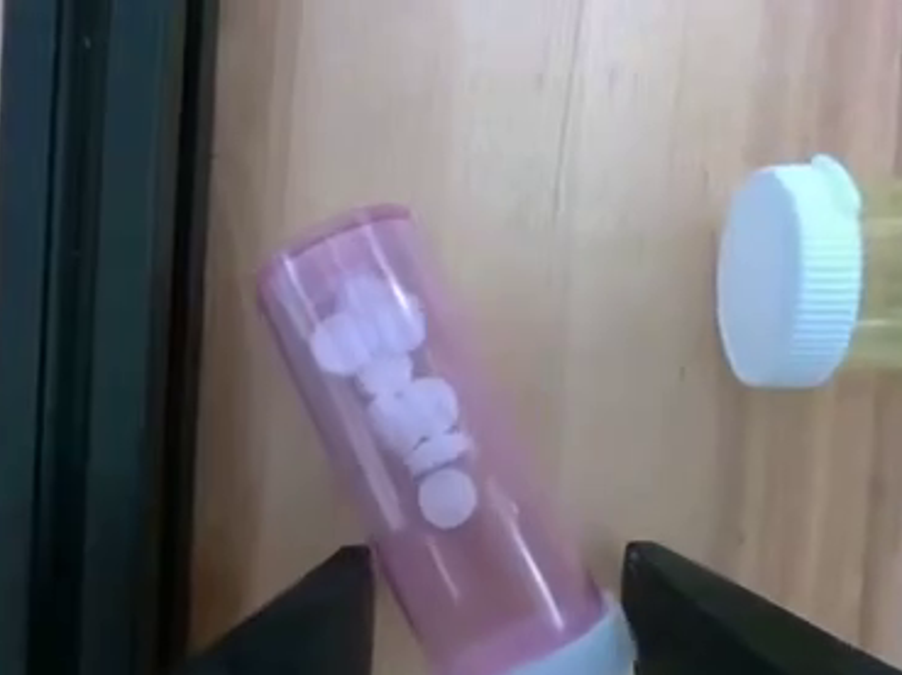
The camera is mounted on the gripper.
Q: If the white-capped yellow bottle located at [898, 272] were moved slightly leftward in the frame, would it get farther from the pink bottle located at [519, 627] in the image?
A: no
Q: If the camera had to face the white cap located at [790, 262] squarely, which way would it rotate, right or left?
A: right
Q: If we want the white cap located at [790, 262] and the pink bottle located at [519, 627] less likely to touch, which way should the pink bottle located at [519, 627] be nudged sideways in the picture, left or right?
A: left
